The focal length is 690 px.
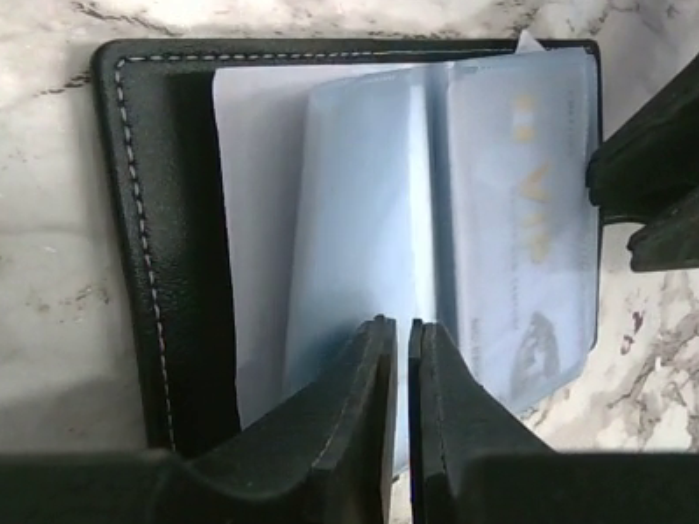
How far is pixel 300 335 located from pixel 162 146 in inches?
1.78

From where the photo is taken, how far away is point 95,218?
0.387 feet

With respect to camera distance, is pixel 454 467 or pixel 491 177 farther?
pixel 491 177

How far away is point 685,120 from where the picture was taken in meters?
0.179

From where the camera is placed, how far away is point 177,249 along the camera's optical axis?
0.124 m

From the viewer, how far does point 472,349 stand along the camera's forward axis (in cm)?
17.0

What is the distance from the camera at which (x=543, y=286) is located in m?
0.187

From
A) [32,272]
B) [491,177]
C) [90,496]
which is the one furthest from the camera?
[491,177]

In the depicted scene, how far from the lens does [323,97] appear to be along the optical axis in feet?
0.446

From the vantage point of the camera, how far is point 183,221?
12.3 centimetres

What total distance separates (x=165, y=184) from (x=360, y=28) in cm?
5.7

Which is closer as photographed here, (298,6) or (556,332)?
(298,6)

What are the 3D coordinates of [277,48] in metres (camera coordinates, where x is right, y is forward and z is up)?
(-0.013, 0.133, 0.041)

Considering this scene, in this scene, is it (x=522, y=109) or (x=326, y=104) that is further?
(x=522, y=109)

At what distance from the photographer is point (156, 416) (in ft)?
0.420

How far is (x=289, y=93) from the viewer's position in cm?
13.4

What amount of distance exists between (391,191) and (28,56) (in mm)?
72

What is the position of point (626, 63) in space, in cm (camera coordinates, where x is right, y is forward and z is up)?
(9.6, 22.7, 6.9)

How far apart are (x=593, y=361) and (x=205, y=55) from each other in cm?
18.0

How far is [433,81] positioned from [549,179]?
0.049m

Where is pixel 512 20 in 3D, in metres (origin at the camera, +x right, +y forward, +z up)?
(0.044, 0.182, 0.066)

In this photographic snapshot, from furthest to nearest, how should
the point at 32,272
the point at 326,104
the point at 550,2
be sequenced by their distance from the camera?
1. the point at 550,2
2. the point at 326,104
3. the point at 32,272

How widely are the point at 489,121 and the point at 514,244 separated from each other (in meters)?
0.033
